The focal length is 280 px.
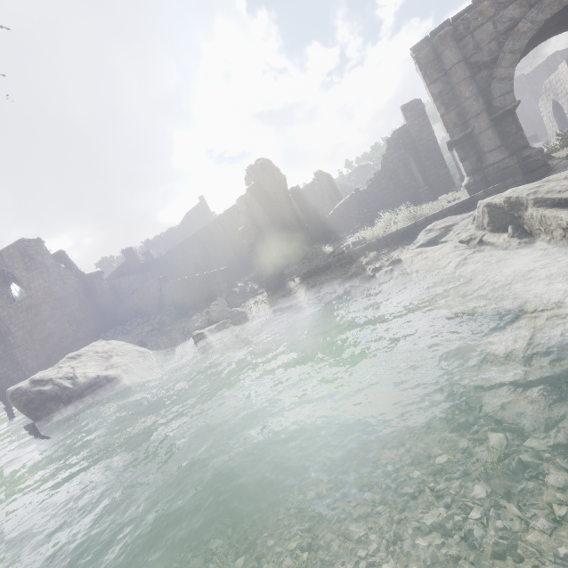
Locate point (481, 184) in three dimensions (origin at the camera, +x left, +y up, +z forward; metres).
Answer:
(-7.37, 3.71, 10.65)

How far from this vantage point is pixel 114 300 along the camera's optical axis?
93.4 ft

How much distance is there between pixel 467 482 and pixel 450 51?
509 inches

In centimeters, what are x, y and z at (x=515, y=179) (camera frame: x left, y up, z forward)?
(-767, 347, 947)

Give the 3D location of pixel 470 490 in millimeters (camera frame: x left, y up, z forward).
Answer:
(-2102, -2336, 3213)

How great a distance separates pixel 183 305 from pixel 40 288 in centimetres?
1340

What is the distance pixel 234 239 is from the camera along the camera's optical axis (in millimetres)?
29250

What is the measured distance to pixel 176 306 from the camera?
21.7m

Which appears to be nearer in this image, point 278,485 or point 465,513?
point 465,513

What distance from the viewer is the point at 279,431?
6186mm

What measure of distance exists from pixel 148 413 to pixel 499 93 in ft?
57.0

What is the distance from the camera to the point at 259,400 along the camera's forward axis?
8.04 m

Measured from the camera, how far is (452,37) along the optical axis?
391 inches

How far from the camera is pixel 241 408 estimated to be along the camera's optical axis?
807cm

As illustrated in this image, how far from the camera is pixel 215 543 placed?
4076mm

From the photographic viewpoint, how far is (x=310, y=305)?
37.9ft

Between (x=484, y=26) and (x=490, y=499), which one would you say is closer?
(x=490, y=499)

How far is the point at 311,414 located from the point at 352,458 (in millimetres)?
1744

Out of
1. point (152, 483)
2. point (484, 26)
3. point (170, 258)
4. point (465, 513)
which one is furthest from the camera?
point (170, 258)

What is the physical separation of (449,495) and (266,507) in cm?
269

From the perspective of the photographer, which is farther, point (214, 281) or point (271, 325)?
point (214, 281)

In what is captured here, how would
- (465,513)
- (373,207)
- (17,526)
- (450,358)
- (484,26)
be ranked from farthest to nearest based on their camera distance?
(373,207) → (484,26) → (17,526) → (450,358) → (465,513)

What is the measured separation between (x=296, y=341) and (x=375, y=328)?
3114 millimetres
